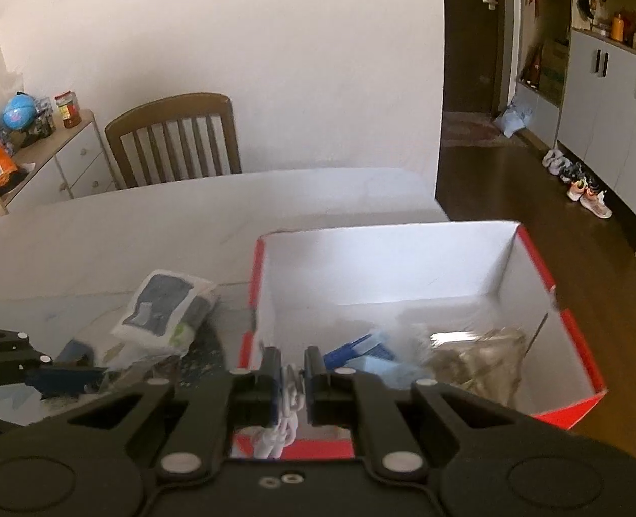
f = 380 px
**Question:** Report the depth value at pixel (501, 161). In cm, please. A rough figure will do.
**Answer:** About 208 centimetres.

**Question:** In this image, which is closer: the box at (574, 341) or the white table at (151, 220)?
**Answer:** The box.

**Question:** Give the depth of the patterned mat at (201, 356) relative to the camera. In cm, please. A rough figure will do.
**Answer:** About 37 centimetres.

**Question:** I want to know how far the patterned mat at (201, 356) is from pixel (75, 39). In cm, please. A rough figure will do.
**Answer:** About 121 centimetres.

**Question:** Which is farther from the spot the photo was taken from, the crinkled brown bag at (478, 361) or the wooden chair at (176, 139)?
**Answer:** The wooden chair.

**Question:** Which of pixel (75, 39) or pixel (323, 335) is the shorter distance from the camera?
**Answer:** Pixel (323, 335).

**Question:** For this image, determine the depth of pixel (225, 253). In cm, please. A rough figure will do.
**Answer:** About 50 centimetres.

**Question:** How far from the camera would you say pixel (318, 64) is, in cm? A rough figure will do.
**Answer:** About 107 centimetres.

